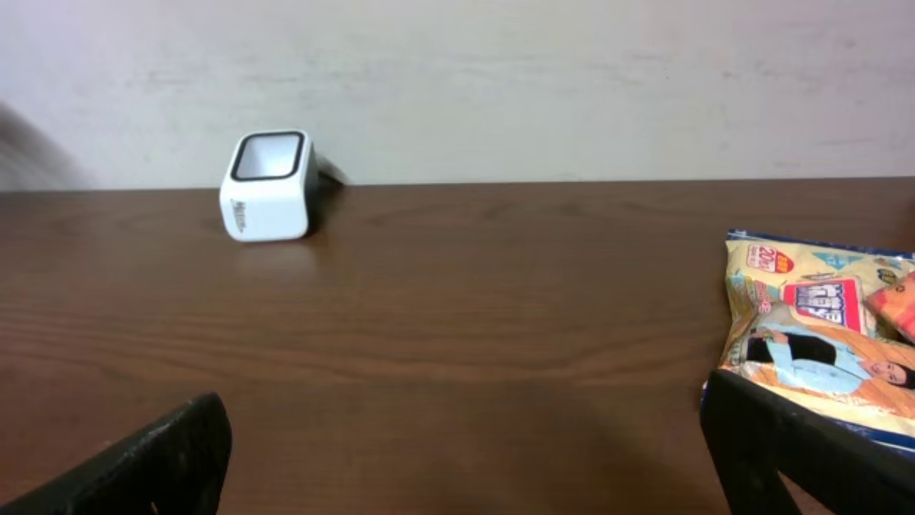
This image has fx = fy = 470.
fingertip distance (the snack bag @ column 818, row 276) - 38.0cm.
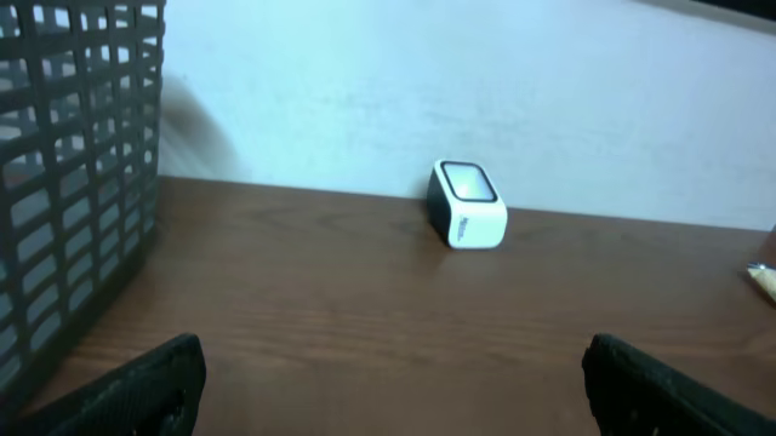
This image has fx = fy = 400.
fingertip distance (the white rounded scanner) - 43.8cm.
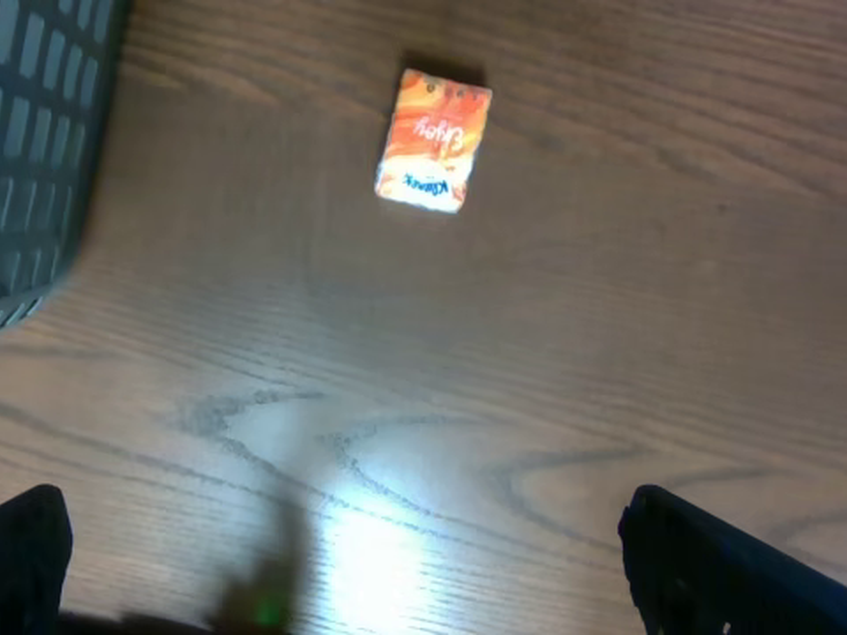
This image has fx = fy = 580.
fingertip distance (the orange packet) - 28.8cm.
